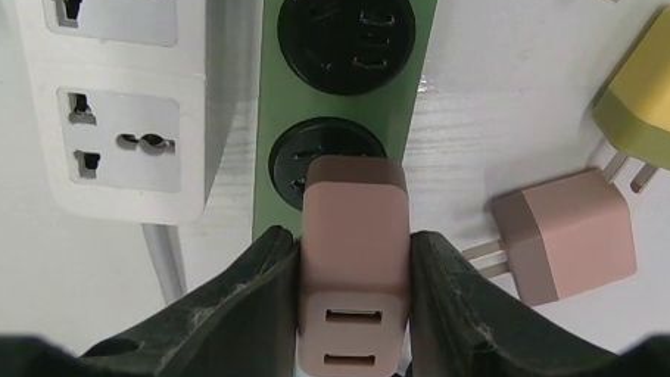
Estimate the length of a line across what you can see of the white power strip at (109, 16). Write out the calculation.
True size: about 4.9 cm
Endpoints: (19, 23), (209, 9)
Size in pixels = sqrt((209 - 19)^2 + (23 - 9)^2) = 191 px
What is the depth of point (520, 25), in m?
0.185
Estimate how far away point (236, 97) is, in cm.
19.6
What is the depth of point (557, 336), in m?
0.076
